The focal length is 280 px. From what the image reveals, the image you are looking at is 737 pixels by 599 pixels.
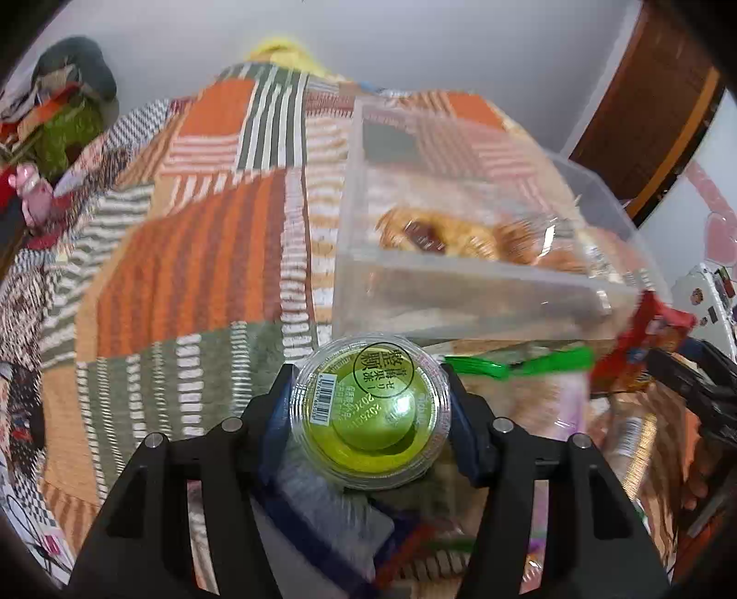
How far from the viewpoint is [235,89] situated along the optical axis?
384 mm

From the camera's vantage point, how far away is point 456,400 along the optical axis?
90mm

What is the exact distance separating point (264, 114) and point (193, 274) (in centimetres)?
37.4

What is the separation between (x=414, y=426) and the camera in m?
0.088

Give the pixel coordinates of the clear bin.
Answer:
(461, 300)

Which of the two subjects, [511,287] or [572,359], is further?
[572,359]

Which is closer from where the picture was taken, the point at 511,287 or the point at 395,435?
the point at 395,435

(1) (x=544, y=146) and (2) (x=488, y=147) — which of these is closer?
(2) (x=488, y=147)

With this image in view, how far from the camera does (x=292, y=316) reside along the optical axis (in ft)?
0.516

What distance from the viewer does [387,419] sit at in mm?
88

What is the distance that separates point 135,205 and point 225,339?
308mm

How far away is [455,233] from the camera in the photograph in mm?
163

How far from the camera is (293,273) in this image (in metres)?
0.169

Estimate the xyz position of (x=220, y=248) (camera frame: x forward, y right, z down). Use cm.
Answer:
(17.6, -10.3, -3.5)

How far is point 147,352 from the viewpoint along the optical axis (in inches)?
5.56

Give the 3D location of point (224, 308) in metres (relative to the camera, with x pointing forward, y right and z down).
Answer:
(0.149, -0.084, 0.006)

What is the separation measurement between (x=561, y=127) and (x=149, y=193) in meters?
2.418

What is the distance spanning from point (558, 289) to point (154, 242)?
281mm
